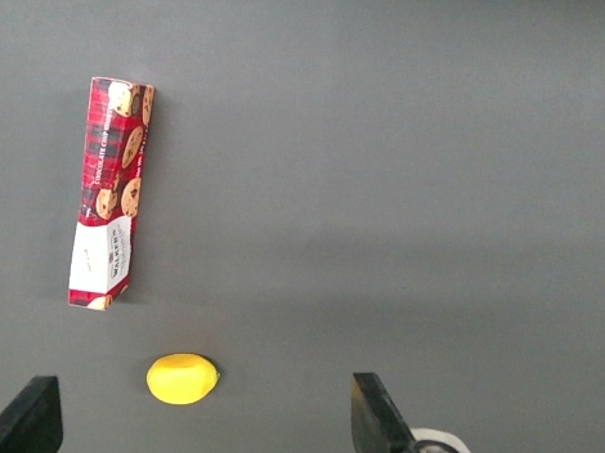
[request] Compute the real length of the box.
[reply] 22.6 cm.
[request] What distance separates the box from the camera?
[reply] 46.6 cm.
